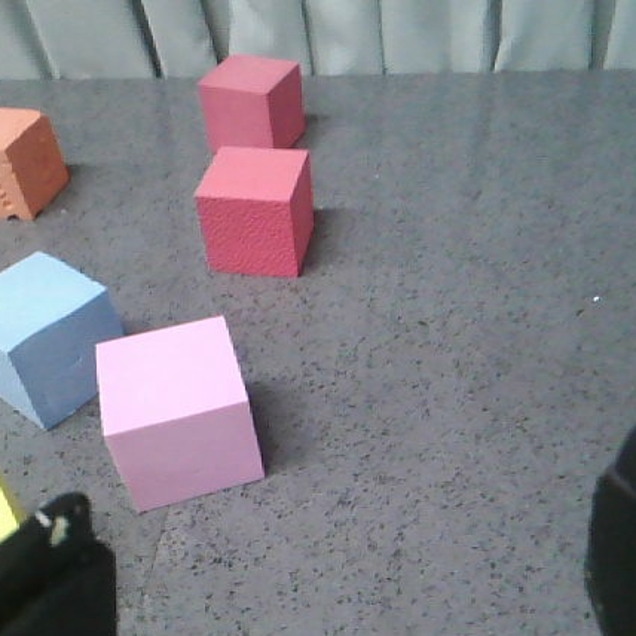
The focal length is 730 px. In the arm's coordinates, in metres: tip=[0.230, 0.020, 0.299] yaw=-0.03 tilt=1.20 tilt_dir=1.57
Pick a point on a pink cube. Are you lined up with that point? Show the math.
Pink cube: pixel (174, 400)
Spot straight below the gripper: below the picture
Gap right in the picture ≈ -0.085 m
Gap up in the picture ≈ 0.156 m
Picture right, in the arm's axes = (cos(yaw), sin(yaw)) = (cos(-0.03), sin(-0.03)) = (1.000, -0.030)
Picture up, in the arm's axes = (-sin(yaw), cos(yaw)) = (0.030, 1.000)
Move = gap right × picture right + gap up × picture up = -0.085 × (1.000, -0.030) + 0.156 × (0.030, 1.000) = (-0.080, 0.159) m
Goal = tip + move = (0.230, 0.020) + (-0.080, 0.159) = (0.150, 0.179) m
Length of the move = √((-0.080)² + 0.159²) = 0.178 m
Lined up (within 0.02 m)? 0.178 ≥ 0.02, so no
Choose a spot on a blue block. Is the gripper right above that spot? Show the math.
Blue block: pixel (28, 327)
Spot straight below the gripper: below the picture
Gap right in the picture ≈ -0.164 m
Gap up in the picture ≈ 0.207 m
Picture right, in the arm's axes = (cos(yaw), sin(yaw)) = (cos(-0.03), sin(-0.03)) = (1.000, -0.030)
Picture up, in the arm's axes = (-sin(yaw), cos(yaw)) = (0.030, 1.000)
Move = gap right × picture right + gap up × picture up = -0.164 × (1.000, -0.030) + 0.207 × (0.030, 1.000) = (-0.158, 0.212) m
Goal = tip + move = (0.230, 0.020) + (-0.158, 0.212) = (0.072, 0.232) m
Length of the move = √((-0.158)² + 0.212²) = 0.264 m
Lined up (within 0.02 m)? 0.264 ≥ 0.02, so no
